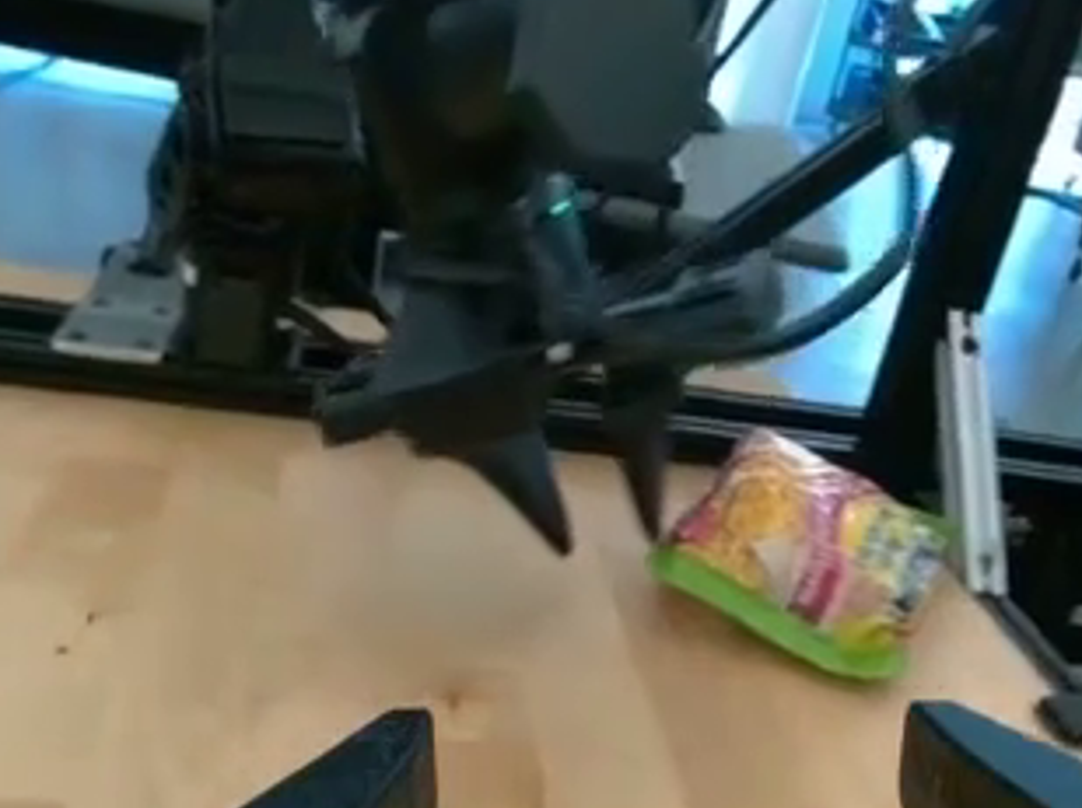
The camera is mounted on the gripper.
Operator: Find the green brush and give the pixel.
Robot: I don't see a green brush.
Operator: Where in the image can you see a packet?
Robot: <803, 550>
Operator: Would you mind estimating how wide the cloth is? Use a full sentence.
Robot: No cloth in view, so I can't say.
